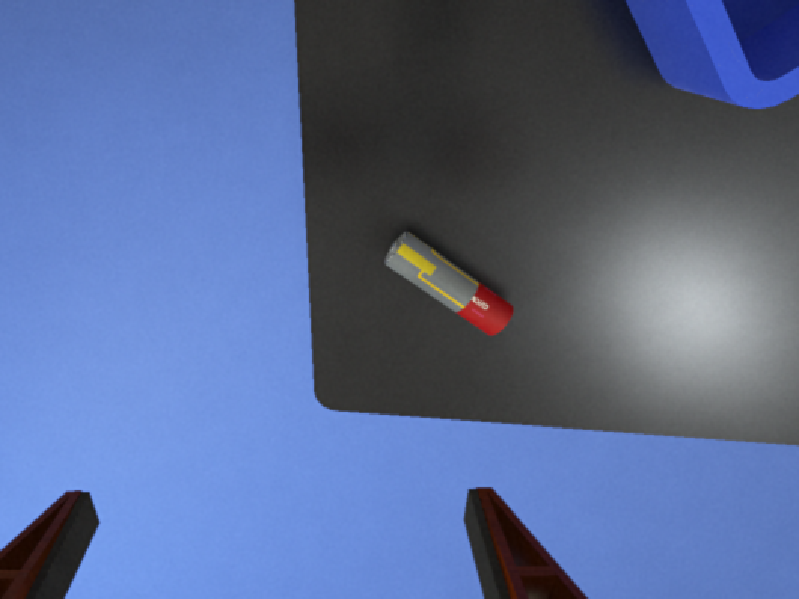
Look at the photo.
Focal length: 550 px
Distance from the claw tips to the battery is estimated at 15.9 cm.
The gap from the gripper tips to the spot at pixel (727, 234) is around 23.8 cm.
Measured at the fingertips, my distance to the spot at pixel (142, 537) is 33.9 cm.
